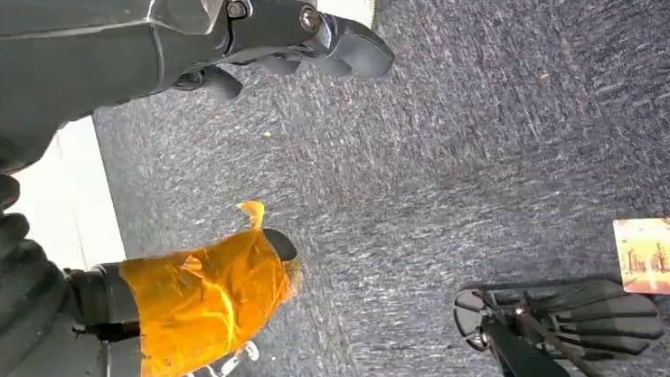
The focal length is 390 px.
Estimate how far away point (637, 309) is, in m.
0.463
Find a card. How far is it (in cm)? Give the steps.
Pixel: (642, 233)
Edges: (641, 219), (641, 292)
Apparent span = 292 - 219 = 73 px
Actual span ≈ 8.8 cm
Depth = focal length * actual span / apparent span = 390 * 8.8 / 73 = 47.0 cm
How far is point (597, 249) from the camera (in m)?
0.493
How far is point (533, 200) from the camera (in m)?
0.533
